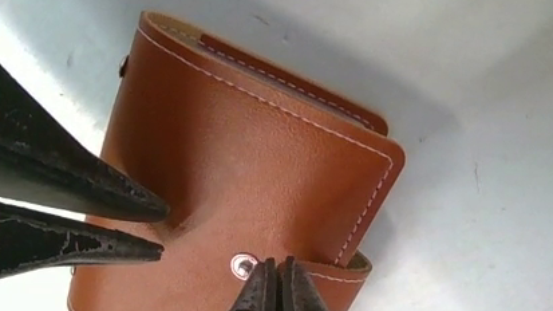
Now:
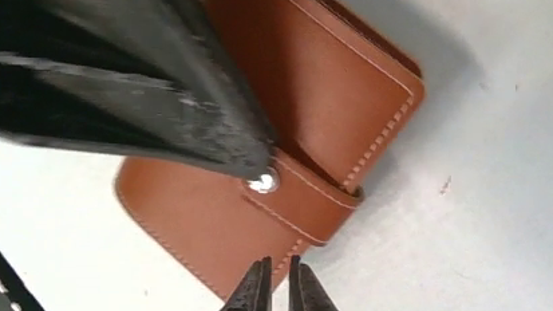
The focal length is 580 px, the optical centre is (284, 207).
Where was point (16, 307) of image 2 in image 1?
out of view
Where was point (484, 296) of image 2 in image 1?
out of view
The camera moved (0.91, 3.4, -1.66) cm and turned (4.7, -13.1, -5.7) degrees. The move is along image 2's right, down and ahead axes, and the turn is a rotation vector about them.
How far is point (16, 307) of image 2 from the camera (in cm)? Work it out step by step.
Same point in image 1: out of view, so can't triangulate
Depth ~ 30.2 cm
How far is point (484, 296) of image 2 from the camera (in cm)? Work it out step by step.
Same point in image 1: out of view, so can't triangulate
Depth ~ 19.4 cm
